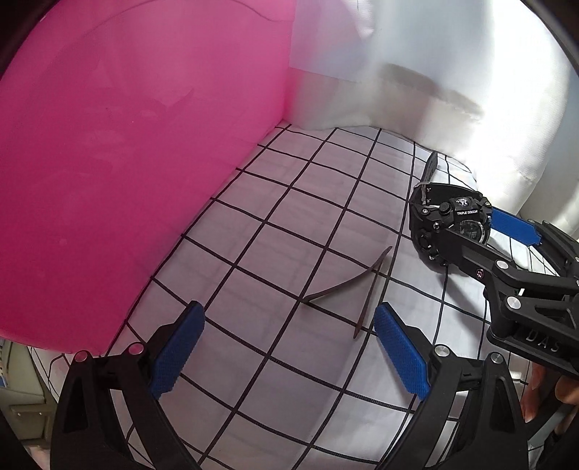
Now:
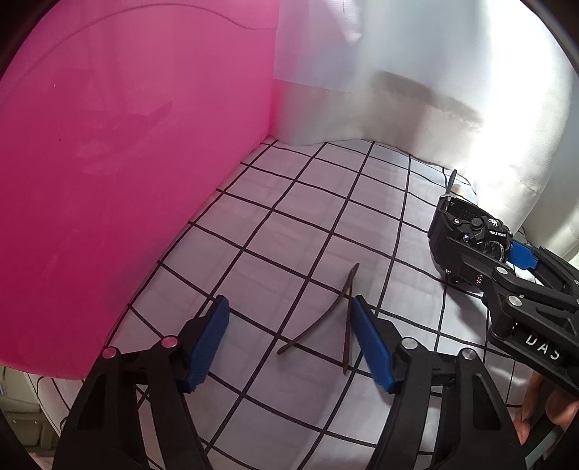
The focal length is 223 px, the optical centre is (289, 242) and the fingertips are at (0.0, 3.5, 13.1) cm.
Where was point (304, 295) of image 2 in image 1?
[323, 263]
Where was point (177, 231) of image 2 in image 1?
[200, 206]
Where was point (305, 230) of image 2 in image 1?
[321, 205]
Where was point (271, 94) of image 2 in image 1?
[286, 82]
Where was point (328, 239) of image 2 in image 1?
[342, 214]
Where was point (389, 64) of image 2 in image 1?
[398, 58]
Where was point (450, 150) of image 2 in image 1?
[452, 139]
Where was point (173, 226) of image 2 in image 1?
[194, 203]
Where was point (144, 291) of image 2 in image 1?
[168, 262]
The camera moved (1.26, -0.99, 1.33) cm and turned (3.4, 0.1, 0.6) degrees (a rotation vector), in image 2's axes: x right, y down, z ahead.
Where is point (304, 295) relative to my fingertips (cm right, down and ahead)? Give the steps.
In image 1: (323, 263)
Lens distortion: too large to triangulate
Depth by eye ≈ 12.9 cm
Right of the camera = (x - centre x) · depth / focal length = (304 - 289) · 12.9 / 223 = 0.9 cm
Down from the camera = (y - centre y) · depth / focal length = (295 - 242) · 12.9 / 223 = 3.1 cm
From the fingertips = (right, down, depth) - fingertips = (0.9, 3.1, 12.9) - (0.0, 3.5, 13.1) = (0.9, -0.4, -0.2) cm
Between the fingers? yes
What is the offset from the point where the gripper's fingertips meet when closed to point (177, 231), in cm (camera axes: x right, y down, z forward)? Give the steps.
In image 1: (200, 206)
Lens distortion: too large to triangulate
Depth by eye ≈ 14.7 cm
Right of the camera ≈ -8.1 cm
Down from the camera ≈ -0.8 cm
From the fingertips = (right, down, depth) - fingertips = (-8.1, -0.8, 14.7) - (0.0, 3.5, 13.1) = (-8.1, -4.3, 1.6) cm
Between the fingers? no
